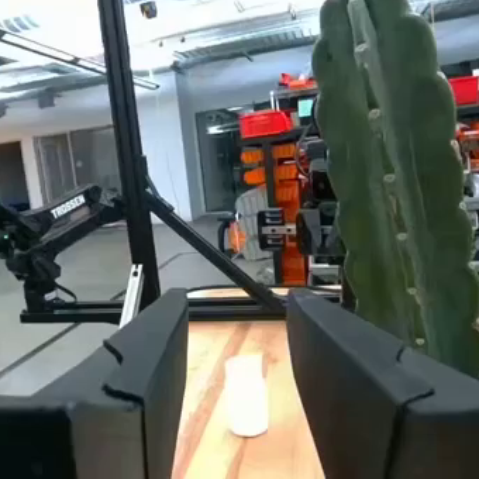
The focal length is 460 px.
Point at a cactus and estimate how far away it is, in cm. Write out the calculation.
Location: (383, 103)
Endpoints: (333, 185), (460, 167)
Size in the image = sqrt((460 - 333)^2 + (185 - 167)^2) = 128 px
True size: about 6.2 cm
Depth = focal length * true size / size in the image = 460 * 6.2 / 128 = 22.3 cm
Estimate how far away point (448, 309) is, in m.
0.223
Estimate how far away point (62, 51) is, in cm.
465.5
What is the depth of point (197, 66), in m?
4.885
